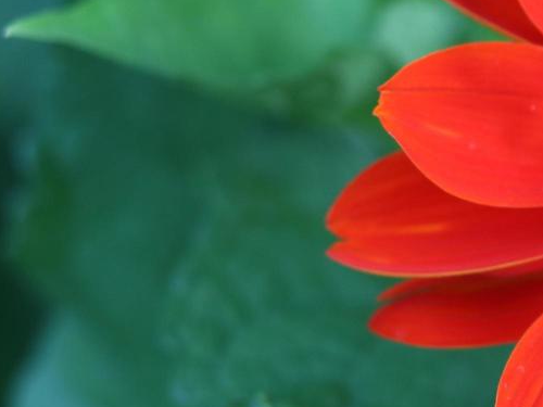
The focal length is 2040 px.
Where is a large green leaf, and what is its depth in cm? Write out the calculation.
Pixel: (222, 15)
Edge pixels: (8, 30), (371, 5)
Span in pixels = √((371 − 8)² + (30 − 5)²) = 364 px
True span ≈ 3.6 cm
Depth = focal length × true span ÷ span in pixels = 2040 × 3.6 ÷ 364 = 20.2 cm
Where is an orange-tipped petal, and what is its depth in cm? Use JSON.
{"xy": [456, 226], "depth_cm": 16.4}
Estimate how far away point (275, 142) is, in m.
0.22
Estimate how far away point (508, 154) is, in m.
0.16
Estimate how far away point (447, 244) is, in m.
0.16
